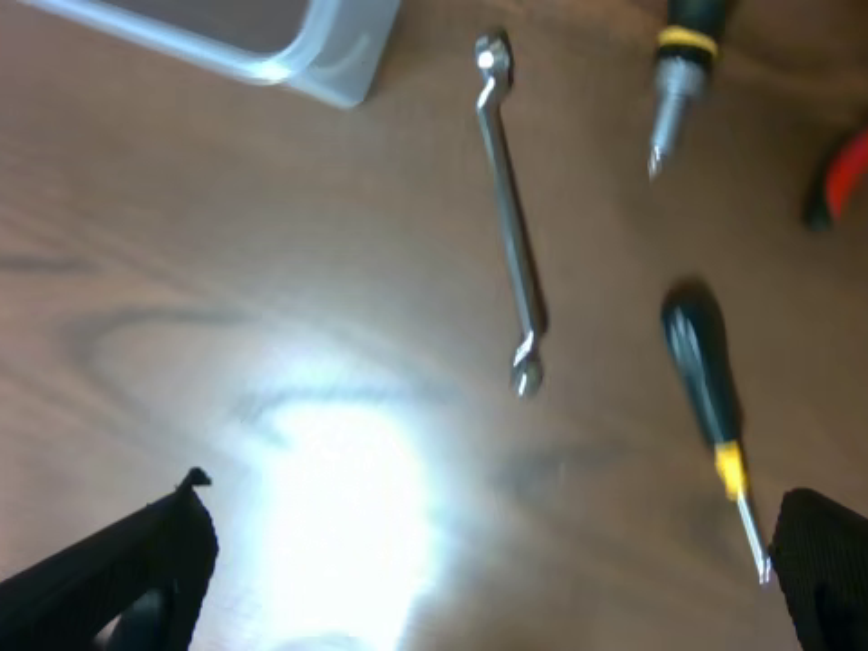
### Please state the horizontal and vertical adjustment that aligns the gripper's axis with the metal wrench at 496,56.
0.2 cm right / 7.1 cm up.

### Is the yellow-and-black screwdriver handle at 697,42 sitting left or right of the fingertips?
Right.

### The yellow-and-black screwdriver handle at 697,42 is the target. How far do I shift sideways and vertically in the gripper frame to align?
8.5 cm right / 7.7 cm up.

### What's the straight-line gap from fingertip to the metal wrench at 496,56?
Around 23.5 cm.

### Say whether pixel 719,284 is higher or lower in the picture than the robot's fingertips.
Higher.

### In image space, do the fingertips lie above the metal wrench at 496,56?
No.

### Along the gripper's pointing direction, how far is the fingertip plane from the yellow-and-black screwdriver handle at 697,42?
Around 19.6 cm.

